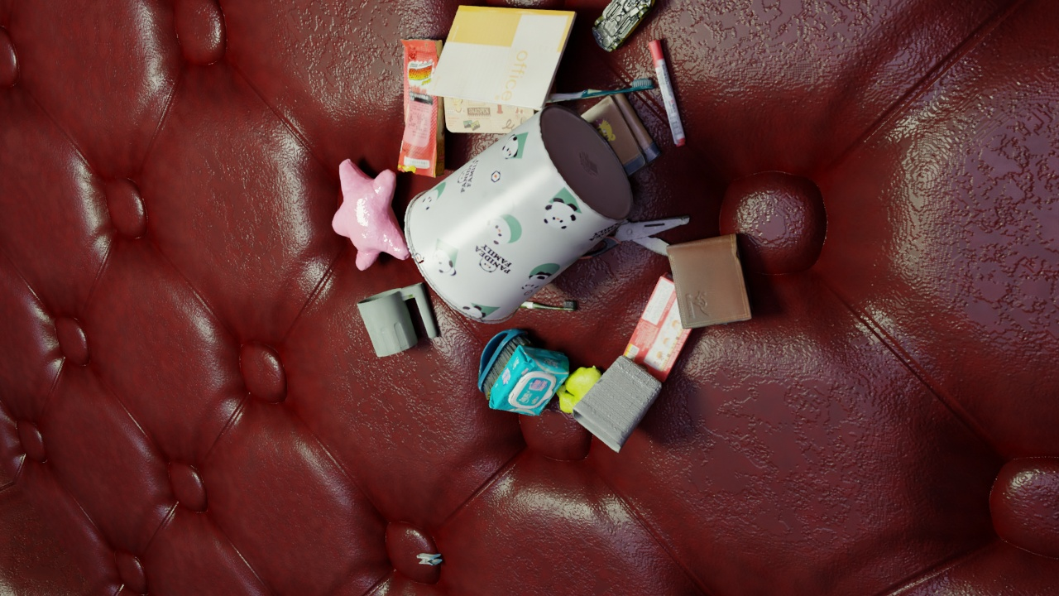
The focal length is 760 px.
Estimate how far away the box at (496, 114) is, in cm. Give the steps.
Edges: (443, 100), (535, 112)
Real size across the view ≈ 13.9 cm
Size in pixels = √((535 - 443)² + (112 - 100)²) = 93 px
Depth = focal length × real size / size in pixels = 760 × 13.9 / 93 = 113.6 cm
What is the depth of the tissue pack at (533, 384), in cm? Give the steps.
Edges: (550, 350), (510, 412)
Real size across the view ≈ 12.0 cm
Size in pixels = √((550 - 510)² + (412 - 350)²) = 74 px
Depth = focal length × real size / size in pixels = 760 × 12.0 / 74 = 123.2 cm
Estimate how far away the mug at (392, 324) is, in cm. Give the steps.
Edges: (367, 331), (430, 306)
Real size across the view ≈ 12.3 cm
Size in pixels = √((430 - 367)² + (331 - 306)²) = 68 px
Depth = focal length × real size / size in pixels = 760 × 12.3 / 68 = 137.5 cm
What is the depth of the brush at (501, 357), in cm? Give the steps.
Edges: (526, 331), (478, 389)
Real size across the view ≈ 12.6 cm
Size in pixels = √((526 - 478)² + (389 - 331)²) = 75 px
Depth = focal length × real size / size in pixels = 760 × 12.6 / 75 = 127.7 cm
